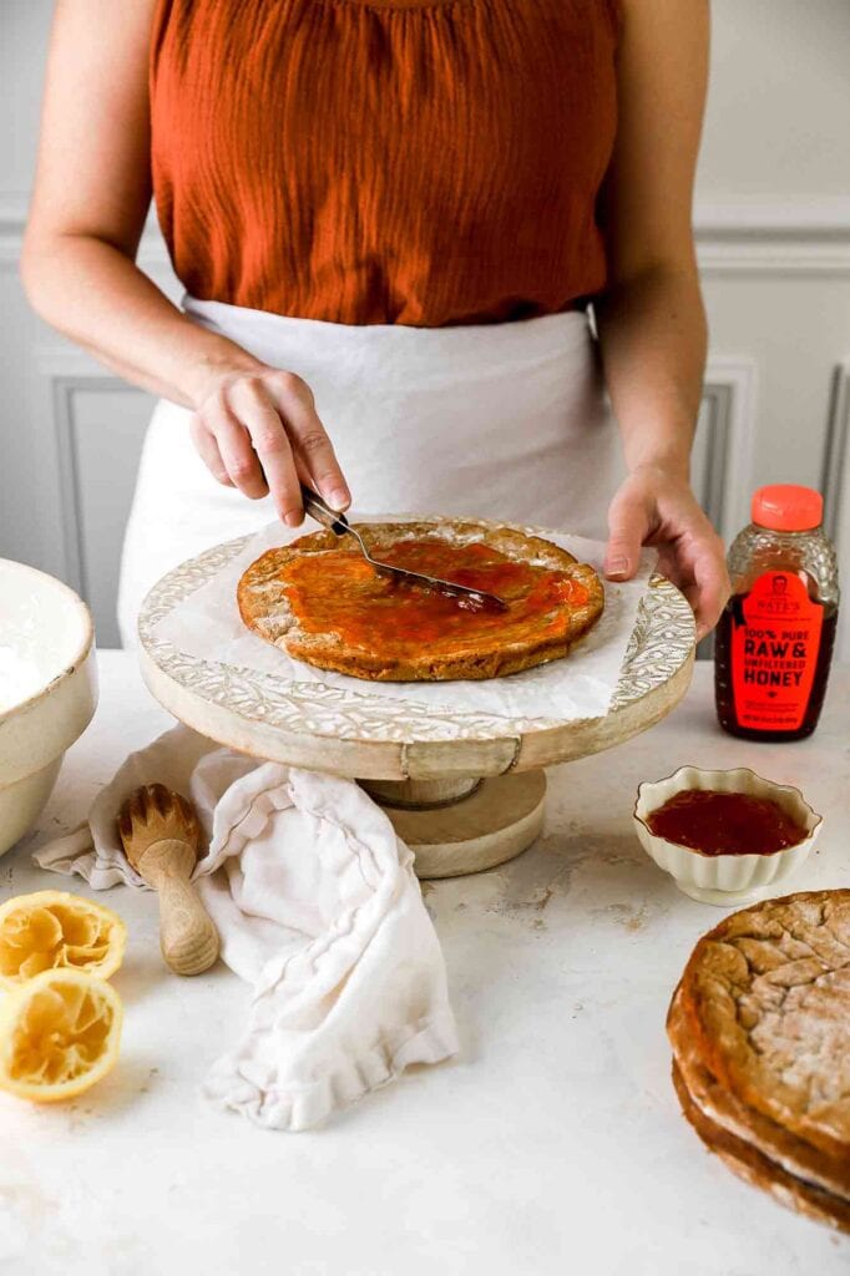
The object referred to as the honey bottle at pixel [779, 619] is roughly 166 millimeters long.
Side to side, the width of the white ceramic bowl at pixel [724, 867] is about 99 millimeters.
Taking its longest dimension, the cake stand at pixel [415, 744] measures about 281 millimeters.
